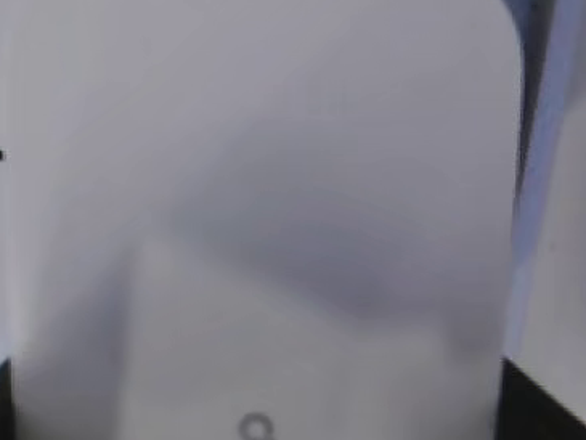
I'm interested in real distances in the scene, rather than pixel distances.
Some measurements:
What's the spatial distance between pixel [47, 374] and pixel [516, 224]?
8.9 centimetres

Which object lies further away from the lens, pixel [533, 63] or pixel [201, 363]?
pixel [533, 63]

Tell me how far into the scene pixel [116, 434] sits, measured from the camera.
9.6 centimetres

how far pixel [533, 63] from pixel [276, 23]
6.2 centimetres

Estimate the distance between the camera and pixel [309, 206].
9.1 centimetres

Say the depth of pixel [276, 23].
8.7 centimetres

Which one is more distant from the lens: pixel [47, 374] or pixel [516, 224]?
pixel [516, 224]

